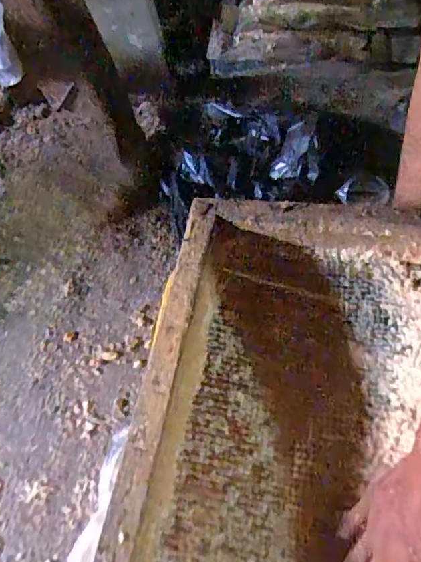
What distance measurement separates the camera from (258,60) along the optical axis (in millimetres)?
861

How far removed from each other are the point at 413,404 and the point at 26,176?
80.7cm

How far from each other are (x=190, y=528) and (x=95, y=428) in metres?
0.309

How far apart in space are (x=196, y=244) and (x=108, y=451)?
1.100 ft

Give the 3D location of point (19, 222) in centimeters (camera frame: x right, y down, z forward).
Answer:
(-35.9, -11.9, 96.6)

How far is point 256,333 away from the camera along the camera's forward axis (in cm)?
61.1

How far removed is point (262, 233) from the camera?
0.613 meters

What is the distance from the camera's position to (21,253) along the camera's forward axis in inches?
37.40

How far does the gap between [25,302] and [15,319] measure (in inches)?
1.21

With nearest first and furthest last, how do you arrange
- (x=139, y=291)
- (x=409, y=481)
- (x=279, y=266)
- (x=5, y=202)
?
(x=409, y=481) < (x=279, y=266) < (x=139, y=291) < (x=5, y=202)

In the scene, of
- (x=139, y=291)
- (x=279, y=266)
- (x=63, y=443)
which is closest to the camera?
(x=279, y=266)

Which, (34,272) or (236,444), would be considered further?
(34,272)

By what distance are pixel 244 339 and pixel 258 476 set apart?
0.463 ft

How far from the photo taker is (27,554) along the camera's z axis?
0.742 meters

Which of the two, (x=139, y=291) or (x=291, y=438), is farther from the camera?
(x=139, y=291)

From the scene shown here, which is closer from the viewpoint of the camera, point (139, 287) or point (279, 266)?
point (279, 266)

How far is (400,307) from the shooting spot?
588 mm

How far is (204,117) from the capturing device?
2.977ft

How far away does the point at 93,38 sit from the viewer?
673mm

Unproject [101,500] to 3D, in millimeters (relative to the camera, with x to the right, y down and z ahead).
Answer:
(-136, 273, 727)

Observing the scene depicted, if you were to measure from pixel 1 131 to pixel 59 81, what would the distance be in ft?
1.372

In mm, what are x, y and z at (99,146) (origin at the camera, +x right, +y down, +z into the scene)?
(-205, -255, 904)

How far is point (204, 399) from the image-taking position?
0.577 metres
